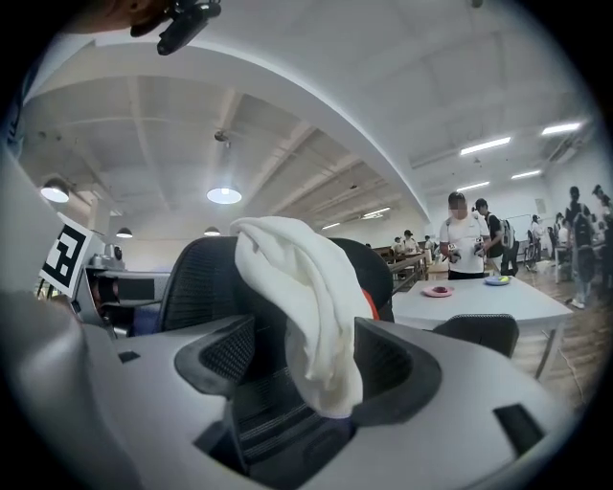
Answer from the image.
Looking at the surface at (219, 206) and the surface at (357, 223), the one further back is the surface at (357, 223).
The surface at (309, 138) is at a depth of 2.75 m.
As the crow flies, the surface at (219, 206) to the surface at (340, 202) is 4.94 m.
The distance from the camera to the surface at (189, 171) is 2.88 m.
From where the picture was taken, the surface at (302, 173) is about 4.11 m away.
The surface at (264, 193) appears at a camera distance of 5.05 m.
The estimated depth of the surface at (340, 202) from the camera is 5.65 m.
